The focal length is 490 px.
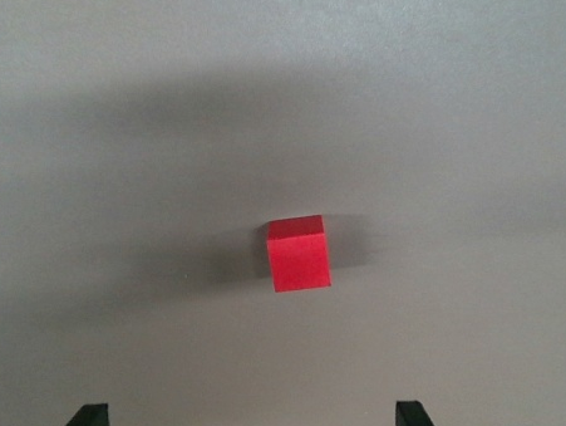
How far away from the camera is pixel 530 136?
0.301 m

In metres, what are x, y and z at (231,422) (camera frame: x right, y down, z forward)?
(-0.040, 0.163, 0.370)

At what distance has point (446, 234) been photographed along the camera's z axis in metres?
0.321

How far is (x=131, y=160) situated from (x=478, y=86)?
8.58 inches

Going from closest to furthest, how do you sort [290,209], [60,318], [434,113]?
[434,113]
[290,209]
[60,318]

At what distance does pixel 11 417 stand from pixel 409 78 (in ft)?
1.254

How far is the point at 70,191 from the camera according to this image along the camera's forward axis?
0.316m

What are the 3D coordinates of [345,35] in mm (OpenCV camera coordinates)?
(36, -102, 285)

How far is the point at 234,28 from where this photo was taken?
0.285 metres

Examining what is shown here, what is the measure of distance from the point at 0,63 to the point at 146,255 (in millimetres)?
145

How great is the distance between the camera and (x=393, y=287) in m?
0.333

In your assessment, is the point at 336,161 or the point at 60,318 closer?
the point at 336,161

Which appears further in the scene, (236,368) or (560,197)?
(236,368)

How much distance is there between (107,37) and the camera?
0.287 meters

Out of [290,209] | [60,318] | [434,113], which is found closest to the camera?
[434,113]

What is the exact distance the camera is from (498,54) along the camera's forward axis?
0.286 metres

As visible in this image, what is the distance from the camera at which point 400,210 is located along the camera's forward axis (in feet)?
1.039

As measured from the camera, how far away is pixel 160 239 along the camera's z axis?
32.5cm

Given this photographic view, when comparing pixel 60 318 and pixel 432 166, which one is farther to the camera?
pixel 60 318

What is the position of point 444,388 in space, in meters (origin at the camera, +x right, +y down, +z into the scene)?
(0.122, 0.132, 0.358)

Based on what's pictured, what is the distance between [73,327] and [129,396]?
69 mm

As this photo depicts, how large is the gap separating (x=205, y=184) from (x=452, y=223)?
0.536 feet

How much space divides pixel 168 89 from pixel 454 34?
17.1cm
